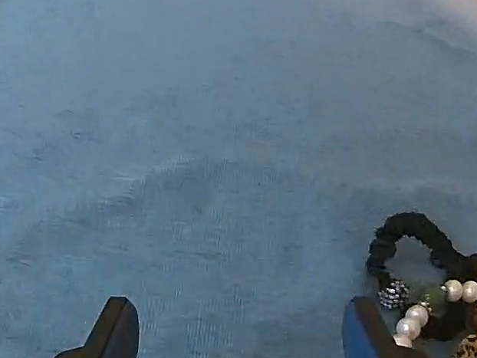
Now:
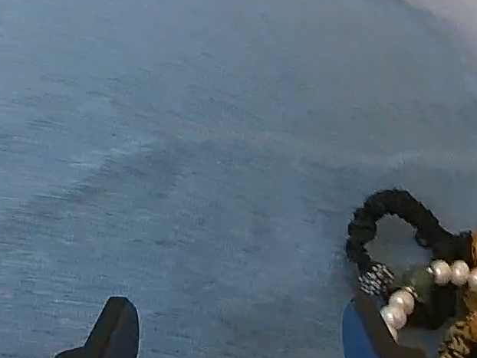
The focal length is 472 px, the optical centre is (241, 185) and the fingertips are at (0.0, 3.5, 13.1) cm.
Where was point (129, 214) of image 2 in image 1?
[168, 226]
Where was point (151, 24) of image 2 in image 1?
[187, 47]
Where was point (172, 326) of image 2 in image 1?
[208, 330]
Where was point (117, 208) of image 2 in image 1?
[156, 220]
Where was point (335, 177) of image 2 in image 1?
[357, 198]
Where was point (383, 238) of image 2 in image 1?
[401, 257]
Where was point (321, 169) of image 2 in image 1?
[344, 191]
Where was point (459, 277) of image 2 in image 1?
[470, 295]
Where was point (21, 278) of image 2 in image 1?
[66, 281]
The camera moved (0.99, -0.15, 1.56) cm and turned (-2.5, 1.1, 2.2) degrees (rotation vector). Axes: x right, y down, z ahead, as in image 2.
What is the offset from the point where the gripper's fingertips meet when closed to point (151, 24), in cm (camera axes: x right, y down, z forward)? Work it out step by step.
Match in image 1: (187, 47)
Lens distortion: too large to triangulate
Depth by eye ≈ 25.1 cm
Right of the camera ≈ -5.1 cm
Down from the camera ≈ -9.0 cm
Offset = (right, down, depth) - fingertips = (-5.1, -9.0, 25.1) - (0.0, 3.5, 13.1) = (-5.1, -12.5, 12.0) cm
Between the fingers? no
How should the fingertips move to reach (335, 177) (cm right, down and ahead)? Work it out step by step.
Match in image 1: (357, 198)
Lens distortion: too large to triangulate
Depth by eye ≈ 21.1 cm
Right of the camera = (x - centre x) × depth / focal length = (335 - 241) × 21.1 / 472 = 4.2 cm
Down from the camera = (y - centre y) × depth / focal length = (177 - 185) × 21.1 / 472 = -0.4 cm
Offset = (right, down, depth) - fingertips = (4.2, -0.4, 21.1) - (0.0, 3.5, 13.1) = (4.2, -3.9, 8.0) cm
Between the fingers? no
